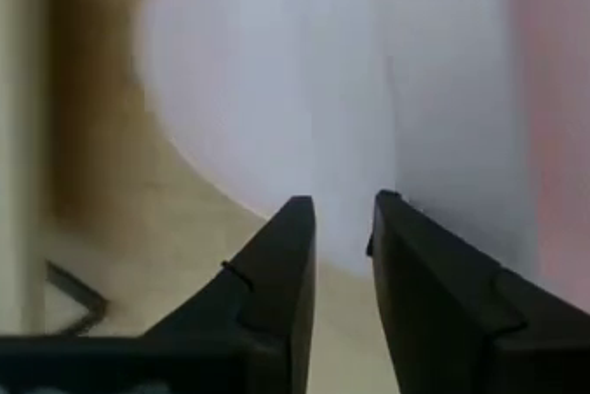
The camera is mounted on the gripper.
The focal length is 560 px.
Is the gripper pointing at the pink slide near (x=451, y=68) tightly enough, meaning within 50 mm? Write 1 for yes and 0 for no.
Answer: 1
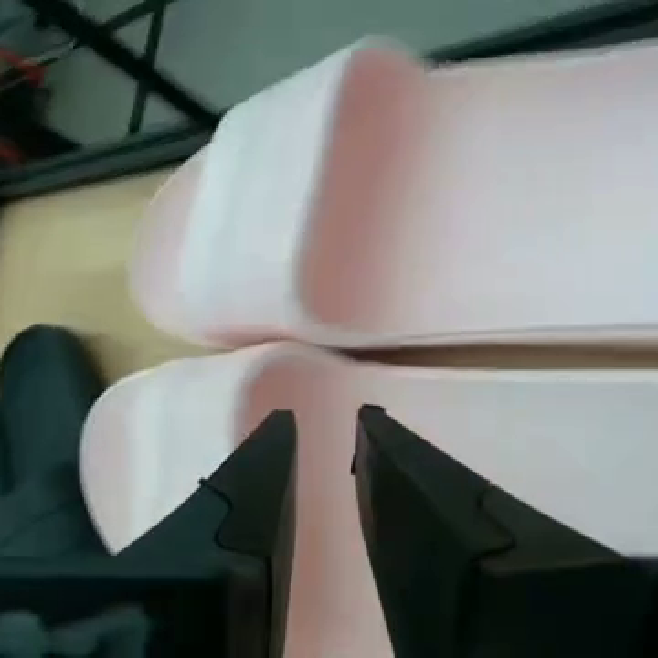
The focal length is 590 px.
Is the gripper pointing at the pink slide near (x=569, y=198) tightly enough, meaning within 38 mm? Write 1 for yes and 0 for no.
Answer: 0
